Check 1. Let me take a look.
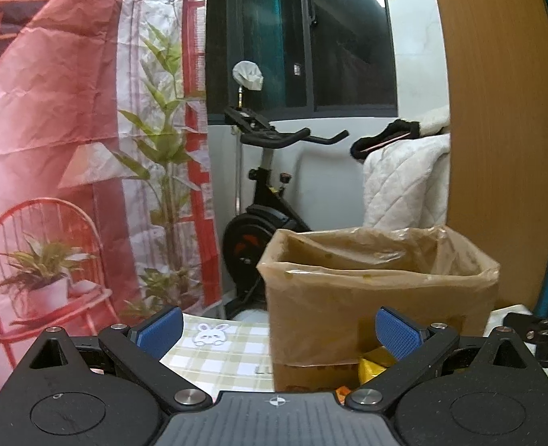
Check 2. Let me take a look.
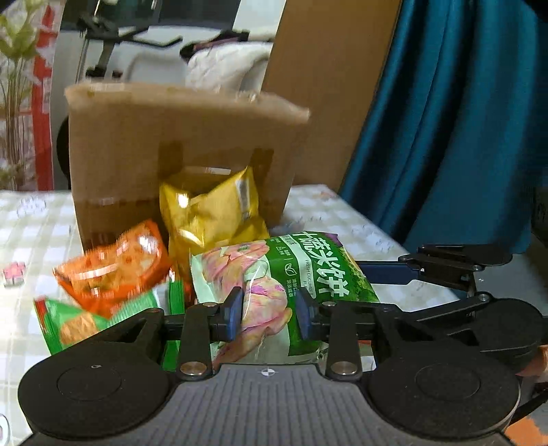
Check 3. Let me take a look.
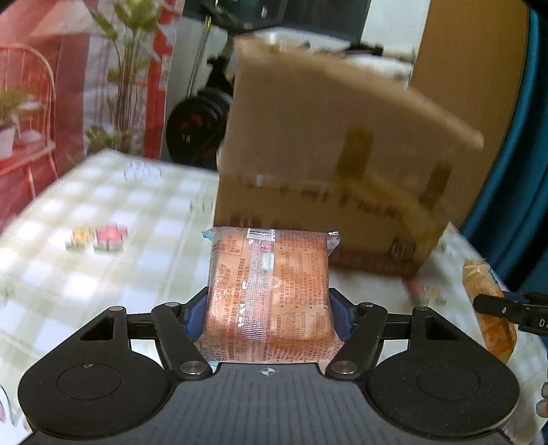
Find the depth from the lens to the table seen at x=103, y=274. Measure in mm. 233
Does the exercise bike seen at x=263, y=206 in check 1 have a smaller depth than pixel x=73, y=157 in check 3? nope
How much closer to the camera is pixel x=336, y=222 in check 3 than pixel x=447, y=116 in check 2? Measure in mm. 193
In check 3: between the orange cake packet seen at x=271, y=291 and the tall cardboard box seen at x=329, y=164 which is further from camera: tall cardboard box
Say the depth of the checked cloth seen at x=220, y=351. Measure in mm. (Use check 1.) 506
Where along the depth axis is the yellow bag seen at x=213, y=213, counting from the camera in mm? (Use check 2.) 257
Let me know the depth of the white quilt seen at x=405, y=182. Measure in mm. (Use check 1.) 828
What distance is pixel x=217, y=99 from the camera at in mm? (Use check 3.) 1104
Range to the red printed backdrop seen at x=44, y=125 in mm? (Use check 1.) 673
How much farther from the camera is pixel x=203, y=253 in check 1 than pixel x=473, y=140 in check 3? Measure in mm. 1002
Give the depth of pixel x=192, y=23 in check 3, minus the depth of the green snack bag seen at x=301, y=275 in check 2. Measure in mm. 1026
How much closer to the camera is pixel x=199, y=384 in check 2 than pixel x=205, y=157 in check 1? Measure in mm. 1157
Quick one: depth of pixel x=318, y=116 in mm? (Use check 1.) 1708
